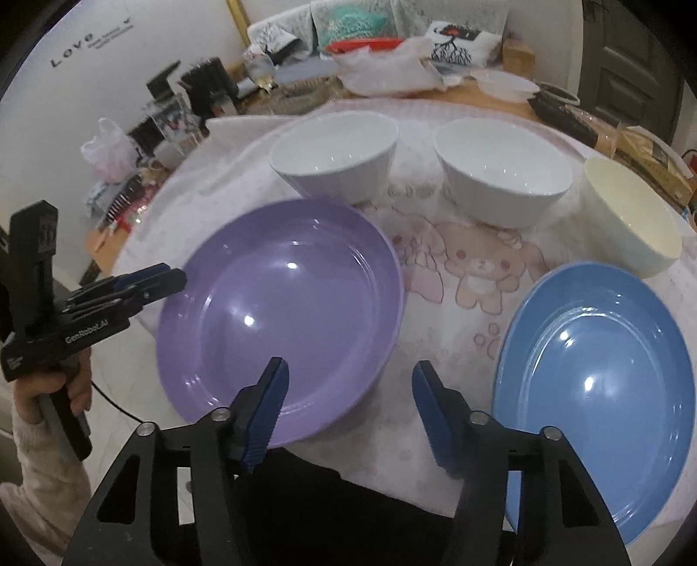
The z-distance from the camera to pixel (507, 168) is 8.0 in.
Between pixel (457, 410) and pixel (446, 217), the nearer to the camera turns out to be pixel (457, 410).
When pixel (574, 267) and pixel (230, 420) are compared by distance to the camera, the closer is pixel (230, 420).
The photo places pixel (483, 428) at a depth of 2.7 in.
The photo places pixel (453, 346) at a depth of 6.2 in.
